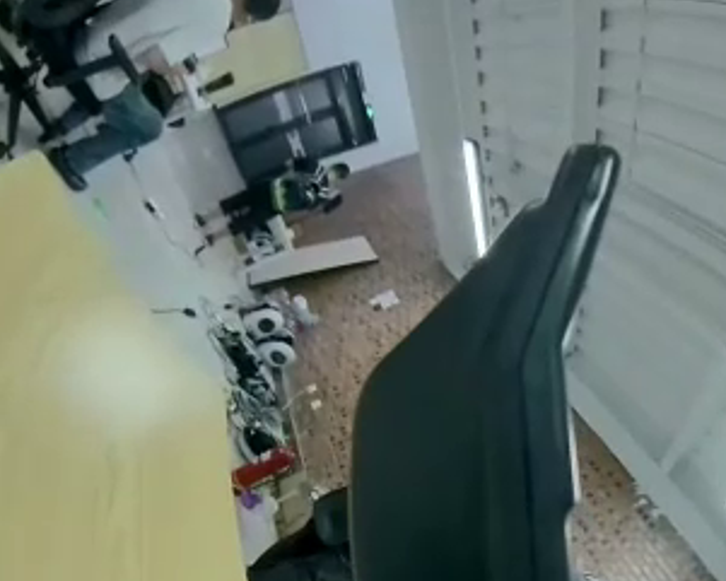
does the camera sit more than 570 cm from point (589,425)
No
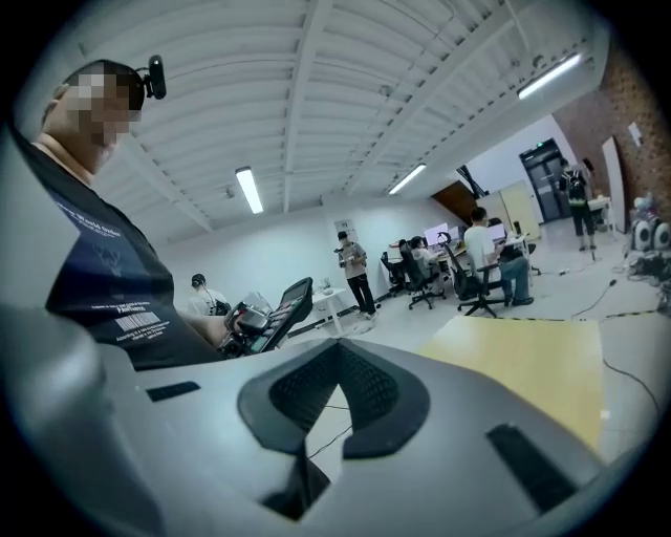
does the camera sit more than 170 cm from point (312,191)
Yes
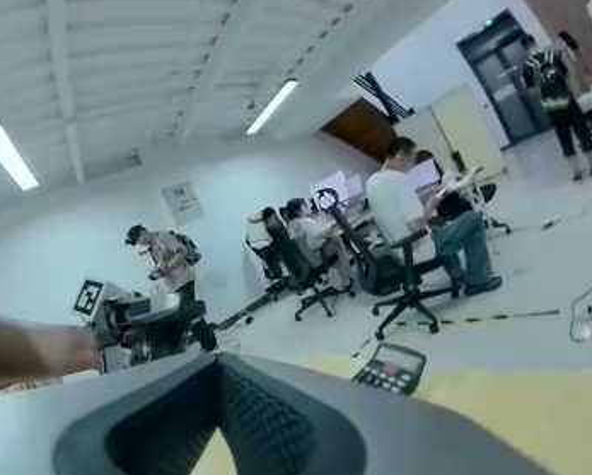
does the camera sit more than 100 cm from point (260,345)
Yes
